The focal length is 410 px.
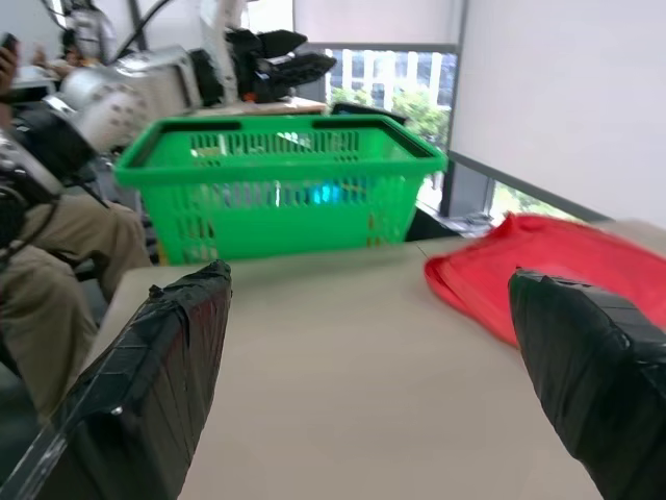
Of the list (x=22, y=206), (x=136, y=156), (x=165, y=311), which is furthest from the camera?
(x=136, y=156)

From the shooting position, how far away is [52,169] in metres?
0.343

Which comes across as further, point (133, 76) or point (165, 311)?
point (133, 76)

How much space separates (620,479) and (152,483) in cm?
7.3

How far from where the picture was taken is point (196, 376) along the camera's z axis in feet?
0.247

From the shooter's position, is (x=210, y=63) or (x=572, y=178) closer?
(x=210, y=63)

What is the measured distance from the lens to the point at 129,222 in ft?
3.247

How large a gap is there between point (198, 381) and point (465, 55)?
115.0cm

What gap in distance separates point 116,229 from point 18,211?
27.20 inches

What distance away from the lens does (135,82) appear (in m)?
0.337

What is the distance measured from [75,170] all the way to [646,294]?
561 millimetres

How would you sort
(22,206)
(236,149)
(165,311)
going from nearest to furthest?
(165,311) → (22,206) → (236,149)

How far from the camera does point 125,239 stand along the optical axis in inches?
38.85

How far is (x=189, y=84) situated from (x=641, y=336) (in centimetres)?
38.3

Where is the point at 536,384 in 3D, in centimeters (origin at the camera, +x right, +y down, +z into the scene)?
(4.5, 2.9, 8.9)

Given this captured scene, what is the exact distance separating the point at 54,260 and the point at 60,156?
704 mm

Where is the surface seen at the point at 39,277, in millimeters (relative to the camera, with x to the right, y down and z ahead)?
(-634, 61, 892)

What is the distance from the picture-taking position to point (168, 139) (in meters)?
0.644

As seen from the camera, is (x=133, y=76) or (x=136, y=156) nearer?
(x=133, y=76)

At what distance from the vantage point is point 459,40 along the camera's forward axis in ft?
3.417

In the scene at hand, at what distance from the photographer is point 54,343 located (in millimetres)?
918

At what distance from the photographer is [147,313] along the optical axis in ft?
0.235

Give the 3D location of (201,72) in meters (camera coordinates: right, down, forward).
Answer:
(-0.114, -0.160, 0.368)
